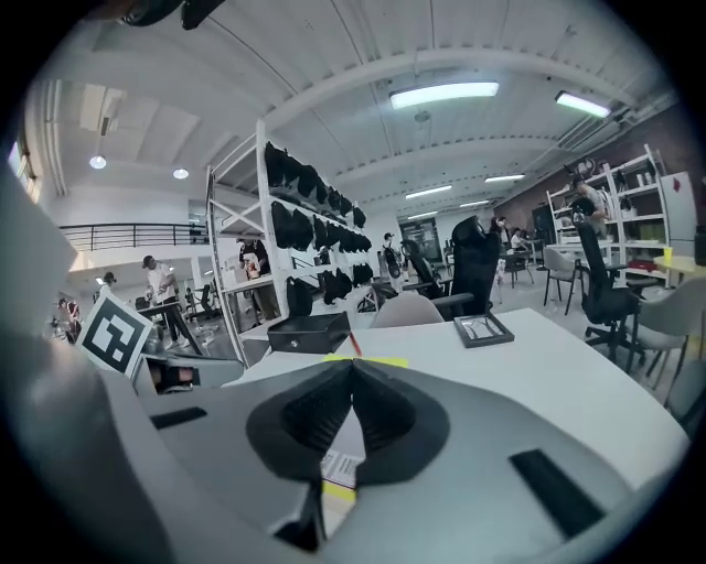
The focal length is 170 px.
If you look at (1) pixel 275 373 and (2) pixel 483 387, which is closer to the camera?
(2) pixel 483 387

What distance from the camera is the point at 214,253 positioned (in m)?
0.943

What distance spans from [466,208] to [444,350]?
207.16 inches

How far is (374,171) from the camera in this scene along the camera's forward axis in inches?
111.76

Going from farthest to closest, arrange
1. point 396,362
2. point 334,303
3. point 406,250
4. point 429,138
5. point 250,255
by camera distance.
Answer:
point 429,138 → point 406,250 → point 334,303 → point 250,255 → point 396,362

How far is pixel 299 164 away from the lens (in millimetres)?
962

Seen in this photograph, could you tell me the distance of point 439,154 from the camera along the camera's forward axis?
2.401m

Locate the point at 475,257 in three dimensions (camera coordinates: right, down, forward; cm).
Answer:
(76.3, -12.5, 88.4)

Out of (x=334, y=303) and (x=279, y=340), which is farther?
(x=334, y=303)

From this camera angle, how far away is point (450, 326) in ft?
1.364

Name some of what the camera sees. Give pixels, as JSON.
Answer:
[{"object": "book", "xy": [338, 468]}]

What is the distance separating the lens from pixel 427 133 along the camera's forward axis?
2045 millimetres

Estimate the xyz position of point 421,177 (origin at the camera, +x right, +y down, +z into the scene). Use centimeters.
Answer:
(172.0, -245.4, 356.3)

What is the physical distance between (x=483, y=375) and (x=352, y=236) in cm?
167.4

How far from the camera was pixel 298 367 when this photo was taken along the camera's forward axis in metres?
0.380

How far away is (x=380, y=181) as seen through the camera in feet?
11.514

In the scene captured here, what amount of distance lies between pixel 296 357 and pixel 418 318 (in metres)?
0.529

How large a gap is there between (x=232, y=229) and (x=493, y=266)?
168.2 centimetres
